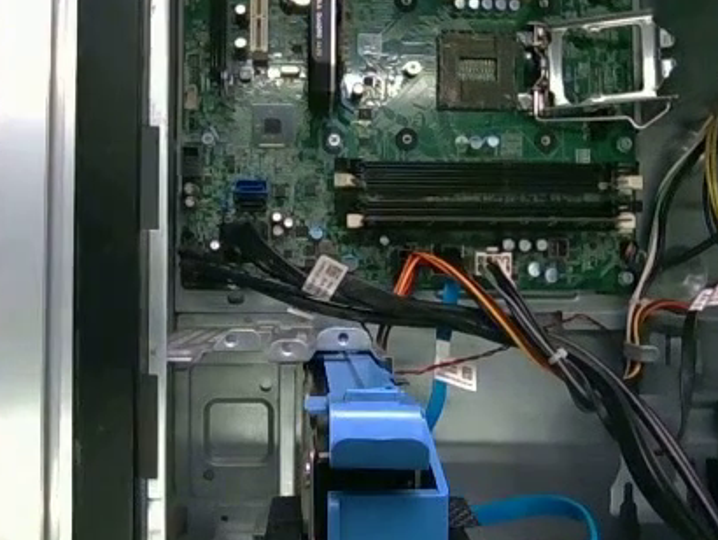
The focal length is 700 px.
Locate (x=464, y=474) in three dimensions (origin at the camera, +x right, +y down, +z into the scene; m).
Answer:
(0.058, 0.113, 0.389)

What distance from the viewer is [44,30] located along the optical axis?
374 millimetres

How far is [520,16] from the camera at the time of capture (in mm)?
377

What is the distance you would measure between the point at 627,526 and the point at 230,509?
0.22m

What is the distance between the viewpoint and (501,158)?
37.5 cm

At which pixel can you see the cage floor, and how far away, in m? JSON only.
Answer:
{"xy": [239, 437], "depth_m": 0.375}

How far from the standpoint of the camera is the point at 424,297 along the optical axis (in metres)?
0.35

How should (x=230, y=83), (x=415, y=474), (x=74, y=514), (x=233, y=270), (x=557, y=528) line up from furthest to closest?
(x=557, y=528), (x=230, y=83), (x=233, y=270), (x=74, y=514), (x=415, y=474)

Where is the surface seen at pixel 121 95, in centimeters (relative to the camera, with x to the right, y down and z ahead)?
(-7.1, -5.2, 20.5)

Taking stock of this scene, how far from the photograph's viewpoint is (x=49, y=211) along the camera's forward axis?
14.68 inches

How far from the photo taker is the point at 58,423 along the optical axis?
37.1 centimetres

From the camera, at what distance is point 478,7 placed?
1.229 ft

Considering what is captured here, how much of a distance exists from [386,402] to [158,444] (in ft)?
0.34

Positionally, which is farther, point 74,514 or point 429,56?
point 429,56

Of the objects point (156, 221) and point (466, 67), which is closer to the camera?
point (156, 221)

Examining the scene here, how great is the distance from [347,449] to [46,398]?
0.30m

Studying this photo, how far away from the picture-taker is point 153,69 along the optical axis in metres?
0.21

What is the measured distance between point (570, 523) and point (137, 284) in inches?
11.72
